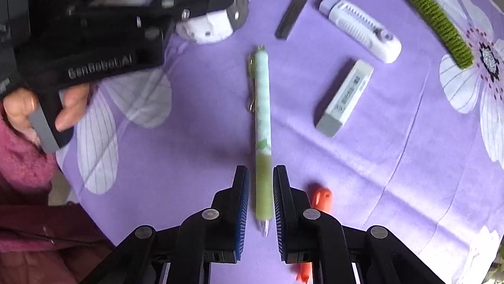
What's the z-distance of the orange pen from the camera, in centimetres?
Looking through the camera, the orange pen is about 12.9 cm away.
What's the z-distance of the white eraser seen at (338,111) from the camera, in centimetres?
Looking through the camera, the white eraser seen at (338,111) is about 14.4 cm away.
How far should the jaws open to grab the white eraser seen at (338,111), in centimetres?
In reality, the white eraser seen at (338,111) is 1.6 cm wide.
